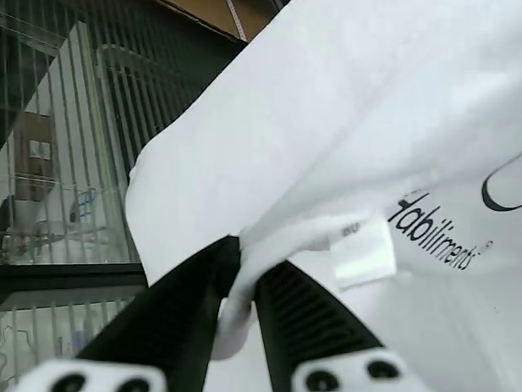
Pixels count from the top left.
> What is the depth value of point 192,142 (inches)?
19.9 in
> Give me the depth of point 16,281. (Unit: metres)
0.450 m
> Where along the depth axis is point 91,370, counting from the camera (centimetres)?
7.3 cm
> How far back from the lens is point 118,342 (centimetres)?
8.4 cm
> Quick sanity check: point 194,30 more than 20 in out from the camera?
yes
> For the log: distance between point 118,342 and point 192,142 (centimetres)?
43.8 cm
